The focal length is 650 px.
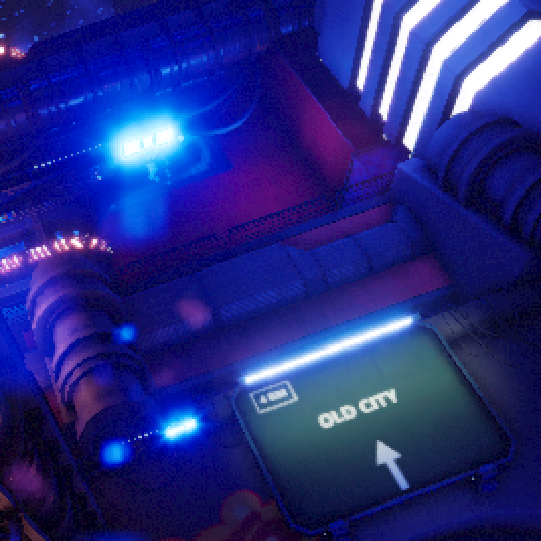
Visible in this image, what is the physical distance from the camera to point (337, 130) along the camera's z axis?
40614 millimetres

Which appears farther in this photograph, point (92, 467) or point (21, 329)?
point (21, 329)

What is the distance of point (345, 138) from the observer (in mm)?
40052

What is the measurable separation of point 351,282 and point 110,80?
21.9 meters

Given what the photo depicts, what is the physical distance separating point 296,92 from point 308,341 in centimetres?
2149

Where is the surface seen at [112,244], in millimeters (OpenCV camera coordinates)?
(-10222, -1619, 41257)

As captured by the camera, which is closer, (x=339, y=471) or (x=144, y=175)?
(x=339, y=471)

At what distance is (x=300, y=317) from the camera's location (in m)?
27.9

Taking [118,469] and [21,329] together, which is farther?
[21,329]

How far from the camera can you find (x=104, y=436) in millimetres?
18449

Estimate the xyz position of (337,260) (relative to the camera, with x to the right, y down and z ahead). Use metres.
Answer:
(2.51, -0.20, 29.08)

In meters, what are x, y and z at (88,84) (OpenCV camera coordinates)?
(-11.47, -11.28, 41.00)

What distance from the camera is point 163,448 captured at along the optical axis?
2167 centimetres

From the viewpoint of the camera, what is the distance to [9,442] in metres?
9.35

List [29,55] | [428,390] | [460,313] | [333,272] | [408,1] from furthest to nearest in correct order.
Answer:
[29,55], [408,1], [333,272], [460,313], [428,390]

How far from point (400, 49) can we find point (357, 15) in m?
3.37

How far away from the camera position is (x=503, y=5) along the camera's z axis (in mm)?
32461

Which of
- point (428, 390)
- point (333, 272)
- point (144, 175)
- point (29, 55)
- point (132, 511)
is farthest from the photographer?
point (144, 175)

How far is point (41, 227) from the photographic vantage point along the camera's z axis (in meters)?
39.9

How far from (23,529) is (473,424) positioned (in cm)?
1662

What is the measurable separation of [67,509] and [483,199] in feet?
66.4

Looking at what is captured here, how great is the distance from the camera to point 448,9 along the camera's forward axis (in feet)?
111

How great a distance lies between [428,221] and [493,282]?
4.11 m
